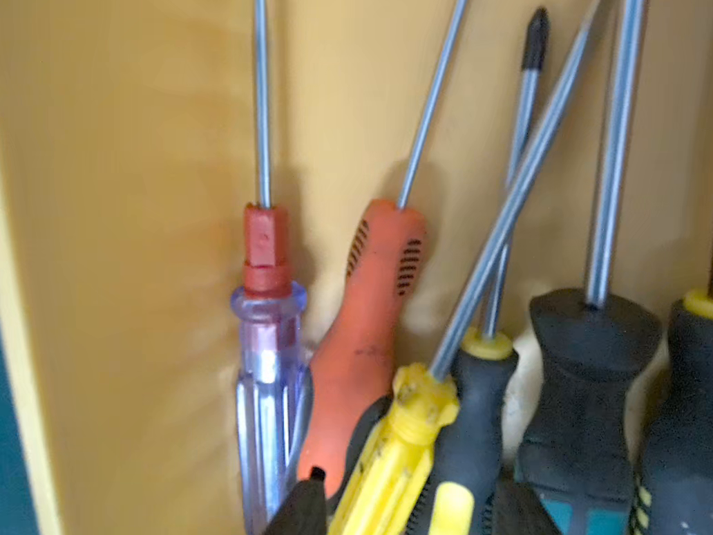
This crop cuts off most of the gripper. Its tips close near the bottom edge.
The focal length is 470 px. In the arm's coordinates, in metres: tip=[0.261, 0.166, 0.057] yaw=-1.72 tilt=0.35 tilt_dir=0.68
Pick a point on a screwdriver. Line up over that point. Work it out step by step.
Screwdriver: pixel (461, 484)
Spot straight below the gripper: (433, 446)
Offset right in the image ≈ 0.008 m
Offset up in the image ≈ -0.010 m
Image right, in the arm's axes = (cos(yaw), sin(yaw)) = (cos(-1.72), sin(-1.72)) = (-0.149, -0.989)
Image up, in the arm's axes = (-sin(yaw), cos(yaw)) = (0.989, -0.149)
Move = offset right * image right + offset up * image up = 0.008 * (-0.149, -0.989) + (-0.010) * (0.989, -0.149) = (-0.011, -0.006) m
New position = tip + move = (0.261, 0.166) + (-0.011, -0.006) = (0.250, 0.160) m
Length of the move = sqrt((-0.011)^2 + (-0.006)^2) = 0.013 m
Lined up already (within 0.02 m)? 0.013 < 0.02, so yes
